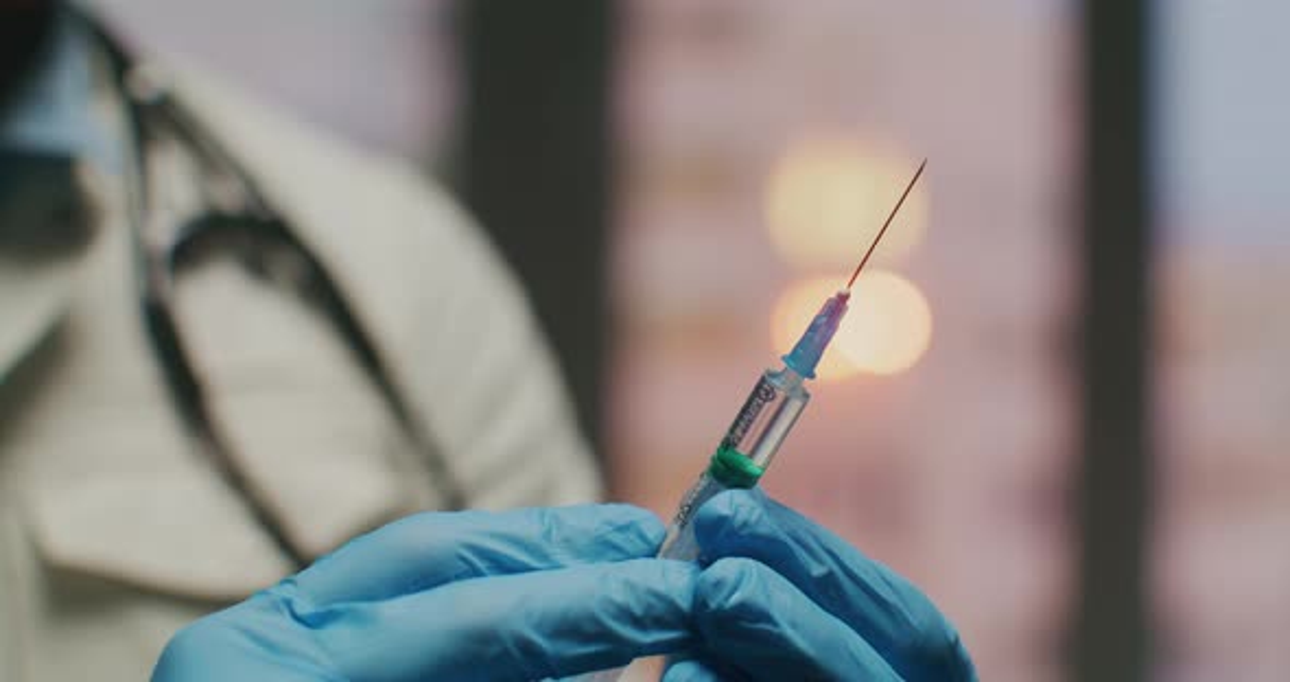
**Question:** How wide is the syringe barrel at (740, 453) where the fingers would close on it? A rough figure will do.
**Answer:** 11 mm.

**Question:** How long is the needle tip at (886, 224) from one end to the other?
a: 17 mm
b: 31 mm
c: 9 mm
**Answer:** b: 31 mm

